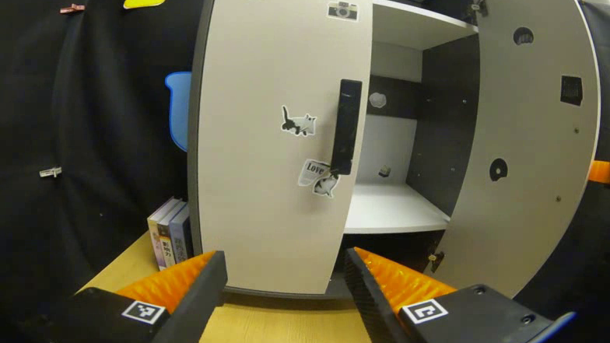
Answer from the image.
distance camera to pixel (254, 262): 44.5 centimeters
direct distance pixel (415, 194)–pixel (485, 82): 36.3 centimeters
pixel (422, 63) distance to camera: 57.3 centimeters
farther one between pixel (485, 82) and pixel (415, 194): pixel (415, 194)
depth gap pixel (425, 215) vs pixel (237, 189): 10.7 centimeters
